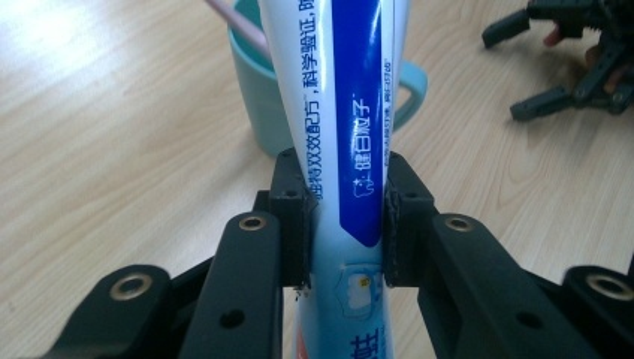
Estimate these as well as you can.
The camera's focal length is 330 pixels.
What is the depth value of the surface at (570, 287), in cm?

6.0 cm.

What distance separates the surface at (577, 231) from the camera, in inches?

9.9 in.

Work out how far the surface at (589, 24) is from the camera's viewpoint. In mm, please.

273 mm.

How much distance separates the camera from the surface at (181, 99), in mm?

263 mm.

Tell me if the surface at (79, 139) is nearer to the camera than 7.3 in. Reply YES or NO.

NO.

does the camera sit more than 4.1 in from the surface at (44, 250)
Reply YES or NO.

YES.

